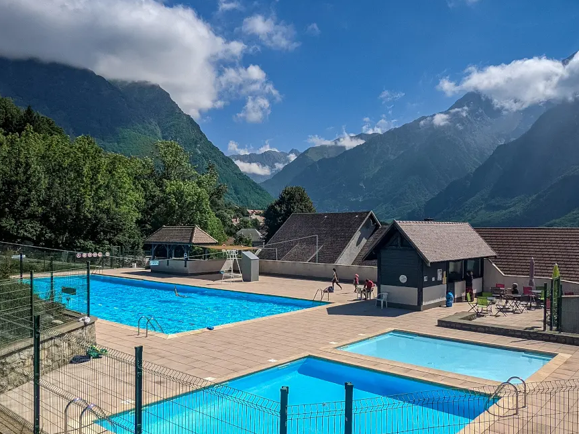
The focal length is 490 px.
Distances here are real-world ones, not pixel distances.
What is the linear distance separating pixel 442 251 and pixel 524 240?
231 inches

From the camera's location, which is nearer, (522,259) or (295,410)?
(295,410)

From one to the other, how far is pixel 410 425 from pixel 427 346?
5.86 meters

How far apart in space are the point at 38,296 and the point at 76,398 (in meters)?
4.80

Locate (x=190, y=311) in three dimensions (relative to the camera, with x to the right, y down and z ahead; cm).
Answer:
(-455, 442, 2225)

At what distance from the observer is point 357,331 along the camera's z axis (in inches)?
608

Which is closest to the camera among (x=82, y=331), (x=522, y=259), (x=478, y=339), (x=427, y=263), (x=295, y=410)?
(x=295, y=410)

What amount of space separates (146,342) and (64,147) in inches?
1422

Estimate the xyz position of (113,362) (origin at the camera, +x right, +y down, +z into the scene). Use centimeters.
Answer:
(-405, 337, 1097)

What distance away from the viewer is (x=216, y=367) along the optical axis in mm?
11109

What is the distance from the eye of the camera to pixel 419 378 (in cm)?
1025

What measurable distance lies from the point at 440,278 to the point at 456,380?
34.9 ft

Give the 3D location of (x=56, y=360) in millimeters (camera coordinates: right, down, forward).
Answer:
(-5149, 3190, 10551)

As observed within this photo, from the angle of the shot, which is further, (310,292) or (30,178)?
(30,178)

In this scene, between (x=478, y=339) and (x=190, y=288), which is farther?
(x=190, y=288)

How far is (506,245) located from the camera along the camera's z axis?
23.8 meters

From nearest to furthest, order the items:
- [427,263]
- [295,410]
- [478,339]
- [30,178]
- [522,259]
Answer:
[295,410] < [478,339] < [427,263] < [522,259] < [30,178]

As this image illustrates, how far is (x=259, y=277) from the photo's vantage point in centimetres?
3005

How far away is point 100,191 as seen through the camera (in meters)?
39.9

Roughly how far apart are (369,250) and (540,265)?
7.93 meters

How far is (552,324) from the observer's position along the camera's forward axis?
1483 cm

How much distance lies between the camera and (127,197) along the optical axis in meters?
43.7

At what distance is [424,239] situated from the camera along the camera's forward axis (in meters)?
19.9
